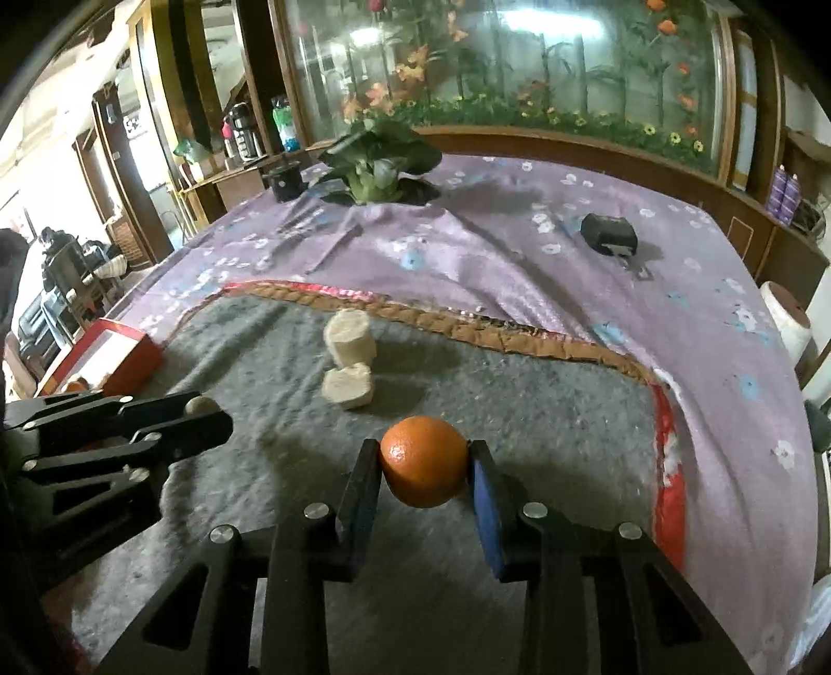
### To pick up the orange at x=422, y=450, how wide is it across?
1.2 inches.

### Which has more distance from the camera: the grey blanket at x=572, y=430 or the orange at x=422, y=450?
The grey blanket.

